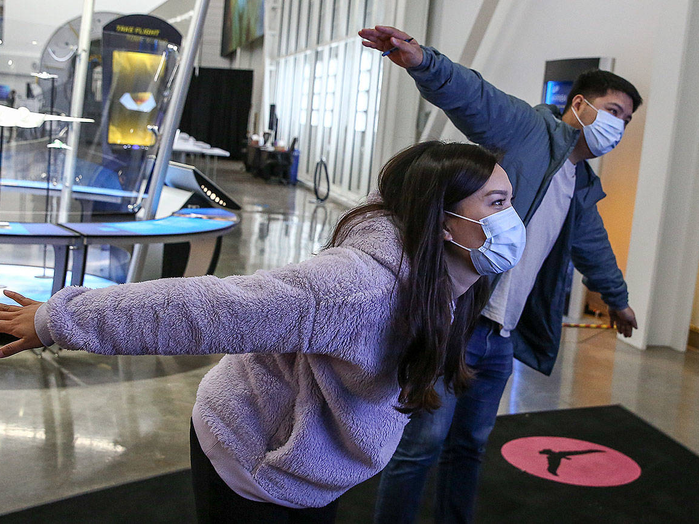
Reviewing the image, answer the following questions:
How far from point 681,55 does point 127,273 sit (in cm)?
419

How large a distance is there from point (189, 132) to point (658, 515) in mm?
22833

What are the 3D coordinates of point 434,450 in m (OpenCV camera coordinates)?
(0.23, 0.52, 2.08)

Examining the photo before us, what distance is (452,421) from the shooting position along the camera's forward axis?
2.27 metres

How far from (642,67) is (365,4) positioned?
7.86 metres

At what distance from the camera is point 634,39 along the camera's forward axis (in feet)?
20.7

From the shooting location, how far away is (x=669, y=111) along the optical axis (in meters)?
5.46

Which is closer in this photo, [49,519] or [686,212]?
[49,519]

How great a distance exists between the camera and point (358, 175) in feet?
43.3

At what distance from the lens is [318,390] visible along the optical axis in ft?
4.20

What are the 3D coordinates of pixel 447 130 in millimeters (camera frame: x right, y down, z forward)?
(1163, -1553, 8983)

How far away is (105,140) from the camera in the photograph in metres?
5.18

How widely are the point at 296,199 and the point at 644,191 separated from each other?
356 inches

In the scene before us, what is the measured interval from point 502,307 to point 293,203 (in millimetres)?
11441

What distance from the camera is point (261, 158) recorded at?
1773cm

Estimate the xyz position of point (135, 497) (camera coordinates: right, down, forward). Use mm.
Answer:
(-805, 885, 2838)

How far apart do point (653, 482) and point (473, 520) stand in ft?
3.43

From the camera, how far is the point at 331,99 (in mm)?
15308

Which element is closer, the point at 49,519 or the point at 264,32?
the point at 49,519

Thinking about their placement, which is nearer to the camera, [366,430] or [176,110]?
[366,430]

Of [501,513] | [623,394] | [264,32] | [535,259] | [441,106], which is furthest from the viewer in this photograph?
[264,32]

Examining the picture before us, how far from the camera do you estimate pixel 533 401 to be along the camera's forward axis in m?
4.33

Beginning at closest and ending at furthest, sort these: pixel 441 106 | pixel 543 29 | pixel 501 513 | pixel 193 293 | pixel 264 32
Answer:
pixel 193 293, pixel 441 106, pixel 501 513, pixel 543 29, pixel 264 32
